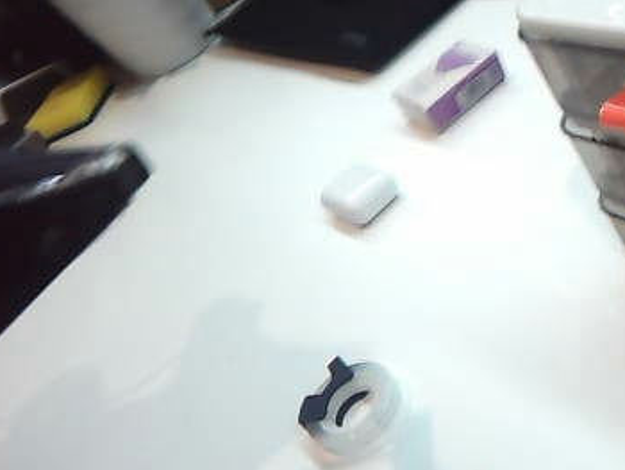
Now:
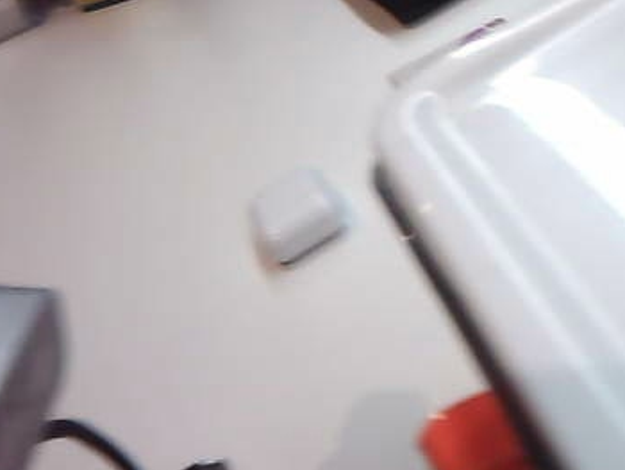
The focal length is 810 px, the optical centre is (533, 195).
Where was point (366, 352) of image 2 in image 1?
[454, 246]
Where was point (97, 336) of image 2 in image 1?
[226, 316]
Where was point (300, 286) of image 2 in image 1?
[381, 234]
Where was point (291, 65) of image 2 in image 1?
[287, 123]
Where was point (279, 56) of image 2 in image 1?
[271, 120]
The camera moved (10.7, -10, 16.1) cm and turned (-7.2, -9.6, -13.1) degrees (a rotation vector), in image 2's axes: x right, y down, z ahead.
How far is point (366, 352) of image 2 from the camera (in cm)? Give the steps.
Match in image 1: (454, 246)
Lens distortion: small
Corrected for the turn = (454, 246) rotated by (7.2, 9.6, 13.1) degrees = (591, 141)
Parallax in x = 591 - 366 = 225 px
Pixels from centre = 591 - 533 = 58 px
Depth = (focal length × move right - pixels from centre × move ahead) / parallax = (810 × 10.7 - 58 × 16.1) / 225 = (8667 - 933.8) / 225 = 7733.2 / 225 = 34.4 cm
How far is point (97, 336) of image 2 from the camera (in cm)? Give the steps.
Match in image 1: (226, 316)
Lens distortion: small
Corrected for the turn = (226, 316) rotated by (7.2, 9.6, 13.1) degrees = (367, 157)
Parallax in x = 367 - 97 = 270 px
Pixels from centre = 367 - 533 = -166 px
Depth = (focal length × move right - pixels from centre × move ahead) / parallax = (810 × 10.7 - (-166) × 16.1) / 270 = (8667 - (-2672.6)) / 270 = 11339.6 / 270 = 42.0 cm
